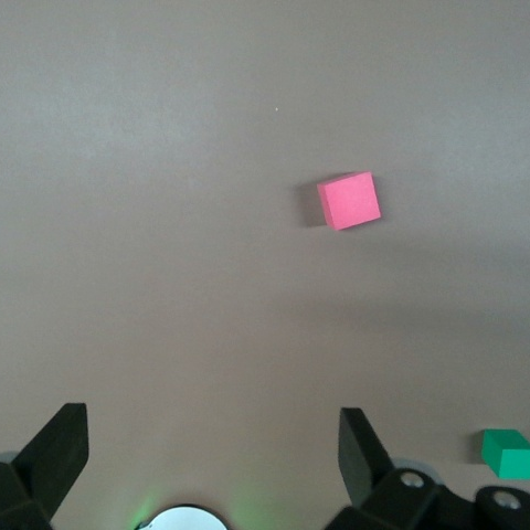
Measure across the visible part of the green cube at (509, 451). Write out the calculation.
Physical size ≈ 7.0 cm
Edges: (509, 430), (509, 478)
Apparent size = 478 − 430 = 48 px
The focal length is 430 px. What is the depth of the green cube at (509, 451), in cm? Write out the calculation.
Depth = focal length × physical size ÷ apparent size = 430 × 7.0 ÷ 48 = 62.7 cm
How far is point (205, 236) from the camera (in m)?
0.61
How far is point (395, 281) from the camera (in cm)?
61.5
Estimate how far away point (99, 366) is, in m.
0.66
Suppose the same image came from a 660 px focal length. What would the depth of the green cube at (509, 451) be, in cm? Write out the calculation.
Depth = focal length × physical size ÷ apparent size = 660 × 7.0 ÷ 48 = 96.2 cm
